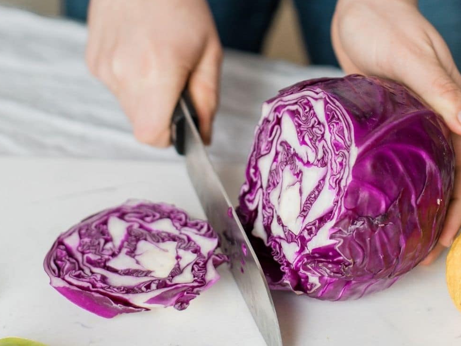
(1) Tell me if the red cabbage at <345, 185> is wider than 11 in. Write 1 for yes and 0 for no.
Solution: 0
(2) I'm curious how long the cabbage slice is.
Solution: 5.0 in
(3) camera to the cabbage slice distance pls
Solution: 26.0 in
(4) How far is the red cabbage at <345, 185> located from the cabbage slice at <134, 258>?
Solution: 6.3 in
